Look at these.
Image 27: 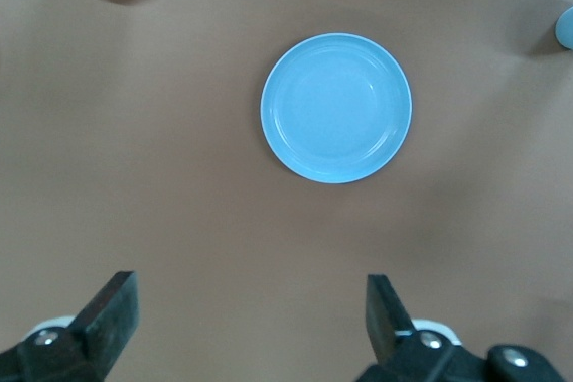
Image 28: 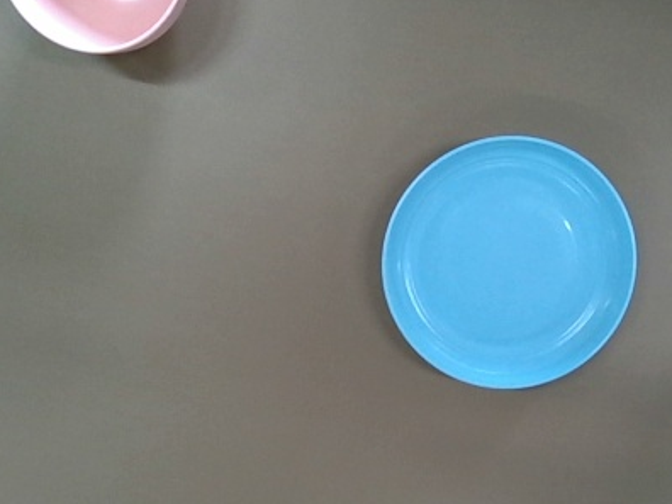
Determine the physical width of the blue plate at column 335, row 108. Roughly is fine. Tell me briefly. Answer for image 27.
20 centimetres, roughly.
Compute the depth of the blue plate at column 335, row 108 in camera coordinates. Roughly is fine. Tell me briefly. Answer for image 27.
About 53 centimetres.
